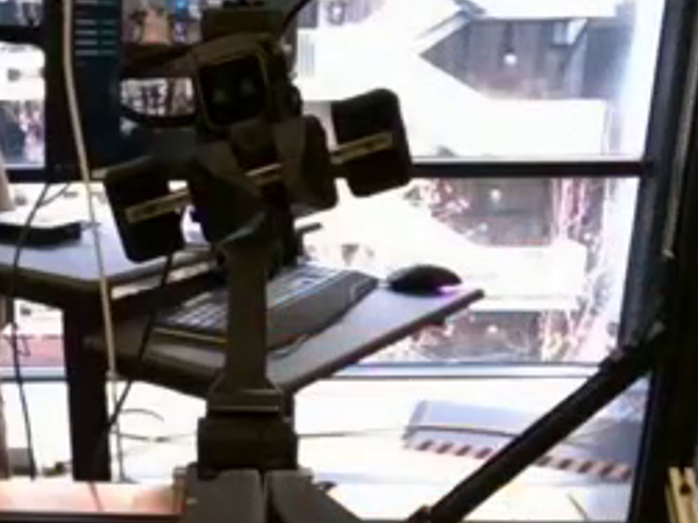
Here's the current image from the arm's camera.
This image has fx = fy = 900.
Q: What's the depth to the point at (557, 504)?
A: 49 centimetres
B: 25 centimetres
C: 95 centimetres
D: 13 centimetres
A: C
Q: Compare the depth of the point at (349, 34) and the point at (279, 443). Which is farther?
A: the point at (279, 443)
B: the point at (349, 34)
A: B
Q: Tell me if the point at (401, 18) is farther away than the point at (396, 479).
A: No
B: Yes
A: B
Q: Does the point at (18, 148) fall at a range of less than 600 centimetres from the camera?
A: No
B: Yes
A: B
Q: What's the distance from my viewpoint to the point at (563, 212)?
A: 220 centimetres
B: 1055 centimetres
C: 626 centimetres
D: 371 centimetres
A: D
